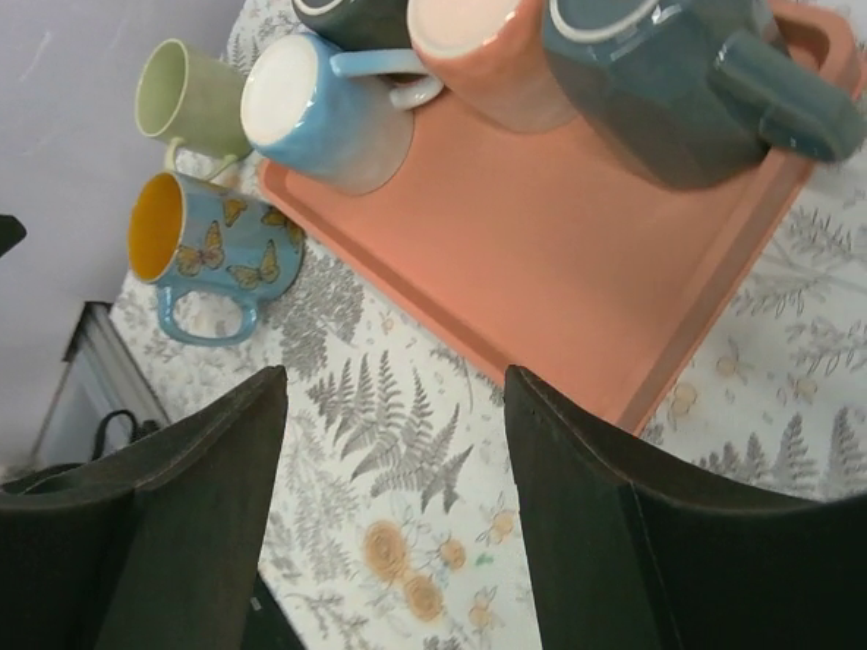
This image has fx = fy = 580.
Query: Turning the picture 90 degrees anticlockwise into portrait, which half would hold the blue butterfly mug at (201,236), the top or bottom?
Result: Bottom.
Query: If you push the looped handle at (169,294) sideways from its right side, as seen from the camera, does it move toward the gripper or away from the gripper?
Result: Away from the gripper.
